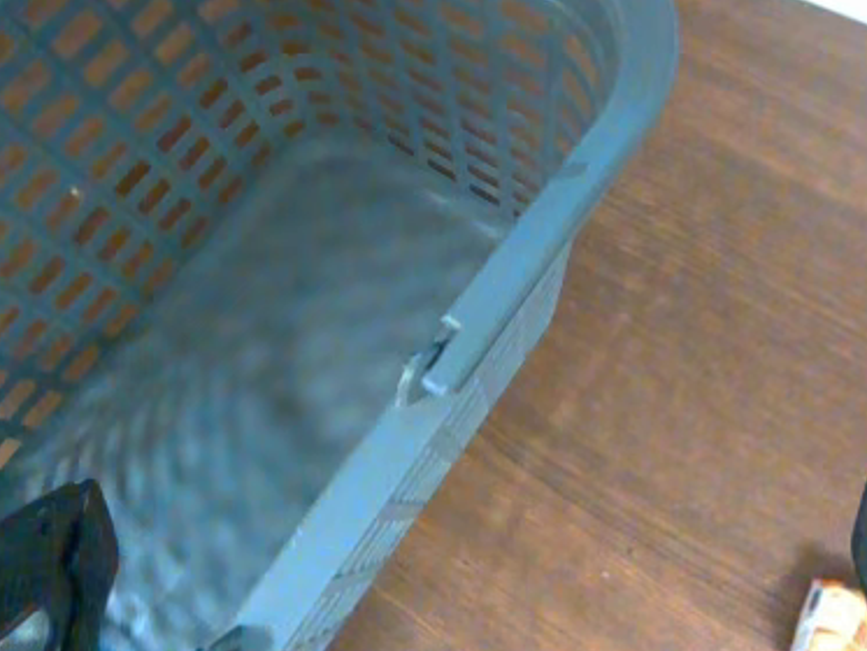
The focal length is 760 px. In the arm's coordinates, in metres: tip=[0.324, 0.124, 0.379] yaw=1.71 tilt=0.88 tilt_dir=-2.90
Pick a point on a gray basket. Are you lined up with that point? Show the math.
Gray basket: at (175, 182)
Going straight down, the gripper lands at: (561, 572)
Offset right in the picture: about -0.233 m
Offset up in the picture: about 0.223 m
Picture right, in the arm's axes = (cos(yaw), sin(yaw)) = (cos(1.71), sin(1.71)) = (-0.139, 0.990)
Picture up, in the arm's axes = (-sin(yaw), cos(yaw)) = (-0.990, -0.139)
Move = offset right * picture right + offset up * picture up = -0.233 * (-0.139, 0.990) + 0.223 * (-0.990, -0.139) = (-0.188, -0.262) m
New position = tip + move = (0.324, 0.124) + (-0.188, -0.262) = (0.136, -0.138) m
Length of the move = sqrt((-0.188)^2 + (-0.262)^2) = 0.322 m
Lined up (within 0.02 m)? 0.322 >= 0.02, so no
